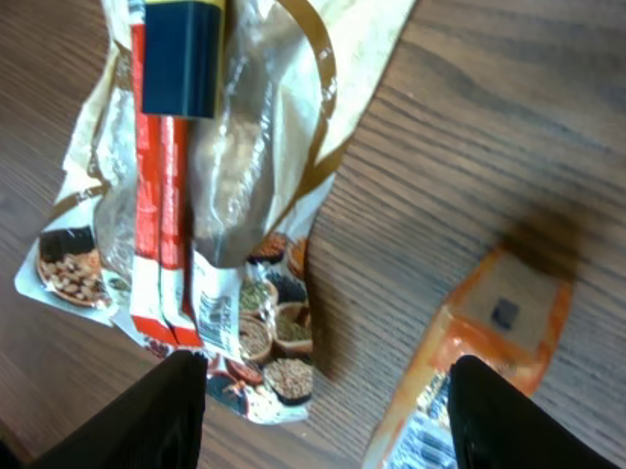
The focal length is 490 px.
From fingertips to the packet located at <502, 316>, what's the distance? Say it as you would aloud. four centimetres
